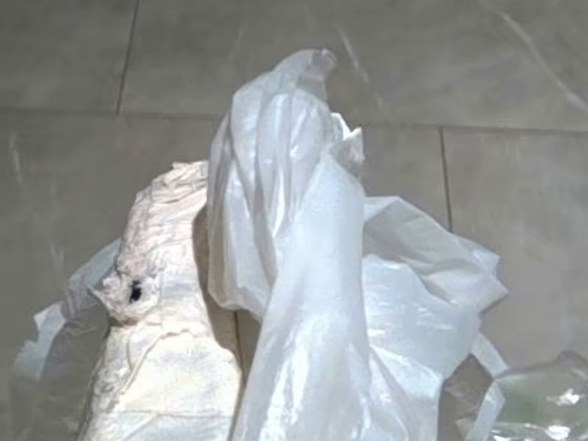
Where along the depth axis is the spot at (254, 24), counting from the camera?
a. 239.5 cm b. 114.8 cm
b. 114.8 cm
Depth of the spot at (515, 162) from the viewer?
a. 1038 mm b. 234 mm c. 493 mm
a. 1038 mm
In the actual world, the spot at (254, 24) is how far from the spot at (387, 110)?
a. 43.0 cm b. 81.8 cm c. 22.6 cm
c. 22.6 cm
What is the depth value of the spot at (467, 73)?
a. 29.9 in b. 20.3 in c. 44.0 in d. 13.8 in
c. 44.0 in
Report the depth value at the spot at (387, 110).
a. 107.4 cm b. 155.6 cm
a. 107.4 cm
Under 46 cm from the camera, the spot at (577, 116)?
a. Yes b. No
b. No
